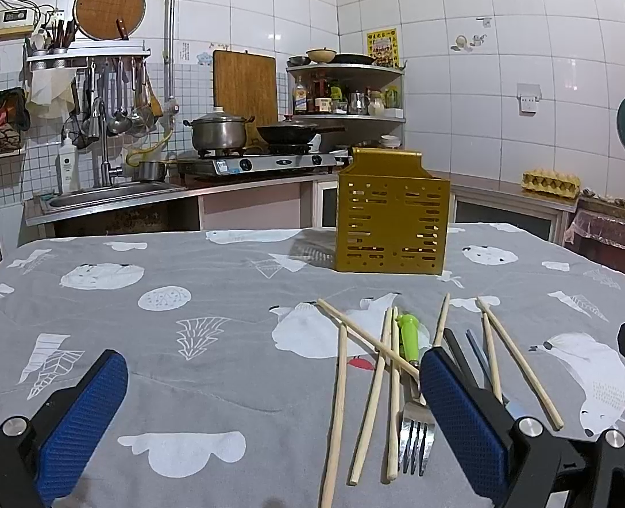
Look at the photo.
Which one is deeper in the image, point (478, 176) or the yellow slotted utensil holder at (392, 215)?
Point (478, 176), by depth.

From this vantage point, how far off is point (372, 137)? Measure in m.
2.297 m from the camera.

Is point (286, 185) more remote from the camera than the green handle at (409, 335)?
yes

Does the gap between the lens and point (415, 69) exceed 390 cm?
no

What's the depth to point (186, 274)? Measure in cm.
Approximately 45.0 cm.

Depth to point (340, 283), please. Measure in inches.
Roughly 17.4 in from the viewpoint.

